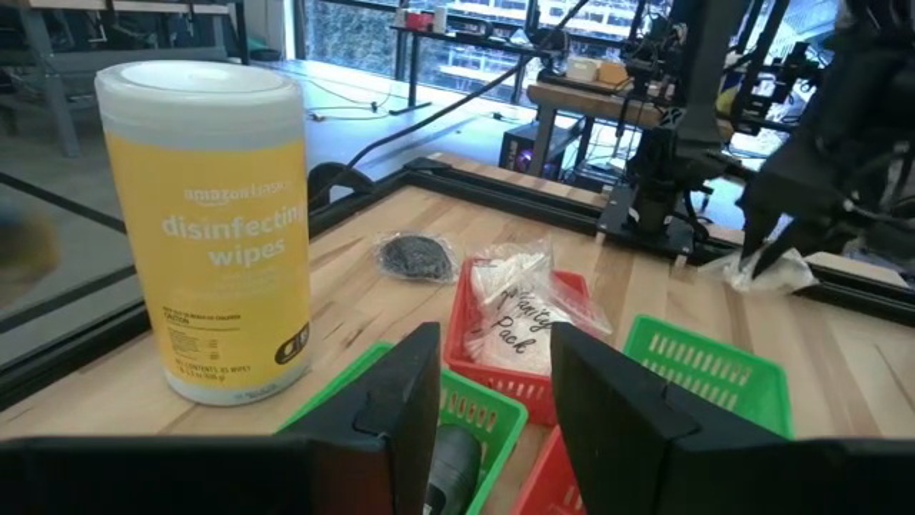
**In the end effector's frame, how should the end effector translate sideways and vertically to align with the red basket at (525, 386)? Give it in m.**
It's 0.035 m right and 0.138 m down in the gripper's frame.

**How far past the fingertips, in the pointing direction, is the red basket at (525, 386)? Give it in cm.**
Close to 17.9 cm.

